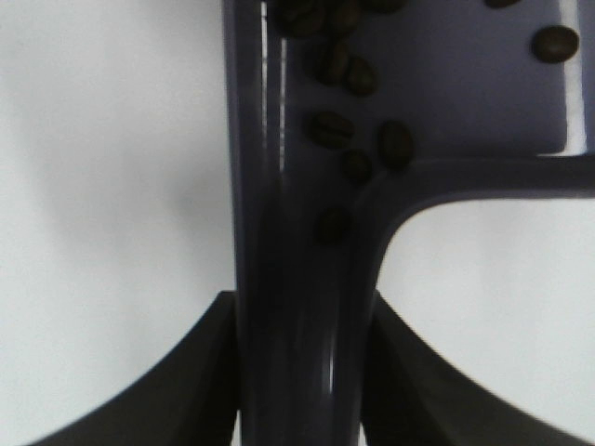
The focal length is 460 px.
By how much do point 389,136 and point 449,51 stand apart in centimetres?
2.9

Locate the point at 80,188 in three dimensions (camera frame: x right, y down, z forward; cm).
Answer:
(-7.7, -0.5, 16.6)

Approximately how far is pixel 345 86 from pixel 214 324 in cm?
7.7

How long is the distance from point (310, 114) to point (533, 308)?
145 millimetres

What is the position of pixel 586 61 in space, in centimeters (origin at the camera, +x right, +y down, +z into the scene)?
(8.6, -4.2, 13.7)

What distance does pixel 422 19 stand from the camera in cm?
13.0

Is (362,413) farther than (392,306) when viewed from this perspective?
No

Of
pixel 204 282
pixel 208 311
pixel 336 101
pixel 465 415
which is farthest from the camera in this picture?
pixel 204 282

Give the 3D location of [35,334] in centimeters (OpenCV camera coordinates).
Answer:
(-10.5, 5.3, 18.7)

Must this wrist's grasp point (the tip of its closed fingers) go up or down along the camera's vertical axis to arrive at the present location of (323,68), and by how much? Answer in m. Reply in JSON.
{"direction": "up", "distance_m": 0.070}

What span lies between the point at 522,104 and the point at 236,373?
0.112 m

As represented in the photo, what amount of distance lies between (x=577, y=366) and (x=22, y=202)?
0.254 metres

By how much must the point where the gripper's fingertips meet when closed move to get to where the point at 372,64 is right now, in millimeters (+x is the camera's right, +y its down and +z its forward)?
(22, -71, 12)

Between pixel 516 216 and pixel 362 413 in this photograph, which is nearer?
pixel 362 413

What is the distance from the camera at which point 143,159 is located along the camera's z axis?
6.47 inches

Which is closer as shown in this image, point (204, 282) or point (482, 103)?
point (482, 103)

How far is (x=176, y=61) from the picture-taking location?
0.502ft

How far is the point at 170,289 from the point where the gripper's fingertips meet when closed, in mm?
82

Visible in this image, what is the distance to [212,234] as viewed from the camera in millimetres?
178

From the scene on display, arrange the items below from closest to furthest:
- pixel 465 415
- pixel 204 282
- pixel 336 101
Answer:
pixel 465 415, pixel 336 101, pixel 204 282

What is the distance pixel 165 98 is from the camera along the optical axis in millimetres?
157

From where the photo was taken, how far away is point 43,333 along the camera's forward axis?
0.187 m

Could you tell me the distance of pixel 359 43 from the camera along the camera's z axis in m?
0.131

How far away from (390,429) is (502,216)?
0.127 metres

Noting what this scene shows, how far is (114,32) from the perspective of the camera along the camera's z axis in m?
0.148

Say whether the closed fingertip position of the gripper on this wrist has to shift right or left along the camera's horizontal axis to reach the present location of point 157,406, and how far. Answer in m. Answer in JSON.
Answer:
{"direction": "left", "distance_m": 0.021}

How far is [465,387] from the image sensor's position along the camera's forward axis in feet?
0.247
